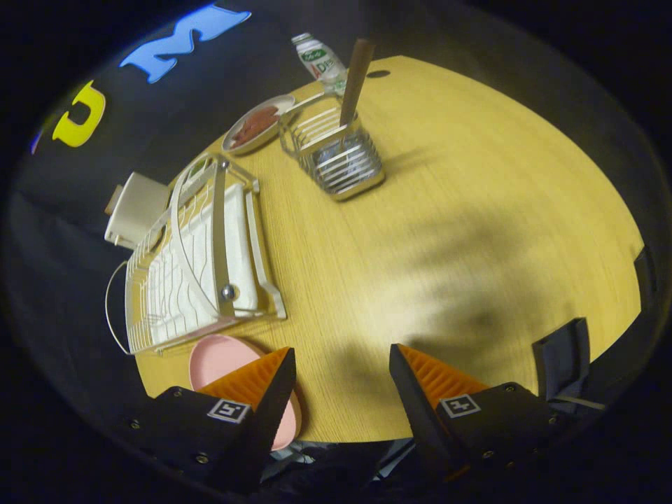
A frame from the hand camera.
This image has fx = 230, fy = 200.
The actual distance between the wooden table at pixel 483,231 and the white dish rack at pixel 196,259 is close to 419 mm.
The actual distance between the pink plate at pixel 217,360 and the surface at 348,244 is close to 260 mm.
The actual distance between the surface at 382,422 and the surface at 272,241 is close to 272 mm.
